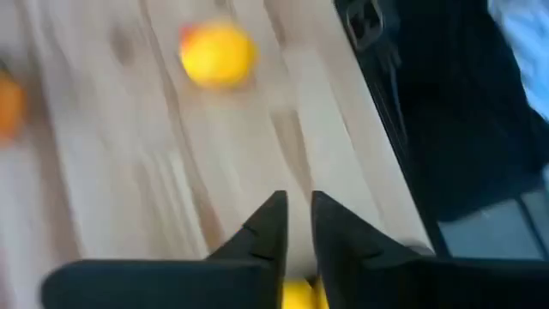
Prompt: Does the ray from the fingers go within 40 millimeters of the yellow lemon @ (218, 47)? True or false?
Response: false

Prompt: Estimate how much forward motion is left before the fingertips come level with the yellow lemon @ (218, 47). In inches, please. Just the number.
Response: 6.1

